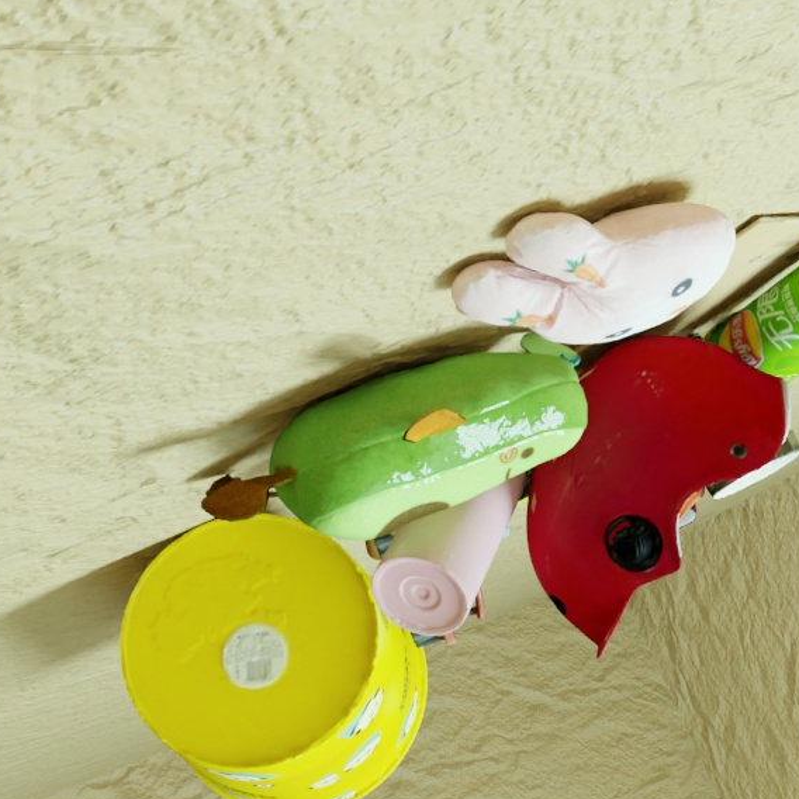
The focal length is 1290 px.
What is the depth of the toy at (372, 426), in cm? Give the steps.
Endpoints: (209, 514), (578, 358)
Actual span ≈ 23.9 cm
Apparent span = sqrt((578 - 209)^2 + (514 - 358)^2) = 401 px
Depth = focal length * actual span / apparent span = 1290 * 23.9 / 401 = 76.9 cm
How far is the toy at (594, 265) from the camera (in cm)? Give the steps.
Endpoints: (451, 285), (728, 265)
Actual span ≈ 14.6 cm
Apparent span = sqrt((728 - 451)^2 + (285 - 265)^2) = 278 px
Depth = focal length * actual span / apparent span = 1290 * 14.6 / 278 = 67.7 cm
